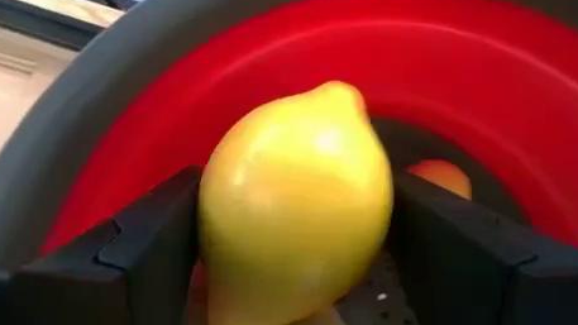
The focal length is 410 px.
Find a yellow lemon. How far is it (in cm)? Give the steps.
Position in the image: (296, 202)
Endpoints: (197, 208), (391, 208)
Span in the image = 391 − 197 = 194 px
Actual span ≈ 4.2 cm
Depth = focal length × actual span ÷ span in the image = 410 × 4.2 ÷ 194 = 8.9 cm
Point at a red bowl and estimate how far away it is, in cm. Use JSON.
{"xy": [553, 122], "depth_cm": 12.3}
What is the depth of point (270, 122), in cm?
8.9
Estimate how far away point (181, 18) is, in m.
0.09
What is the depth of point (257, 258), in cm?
8.4
